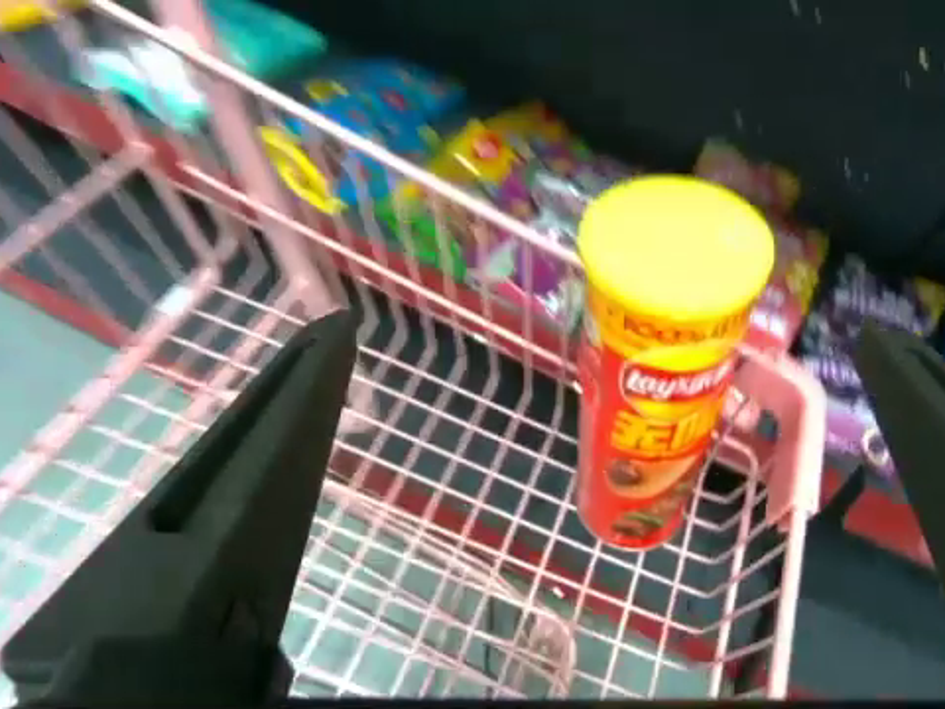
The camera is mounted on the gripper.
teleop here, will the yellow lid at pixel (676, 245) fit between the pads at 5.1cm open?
No.
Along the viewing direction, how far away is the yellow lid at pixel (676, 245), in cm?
22.4cm.
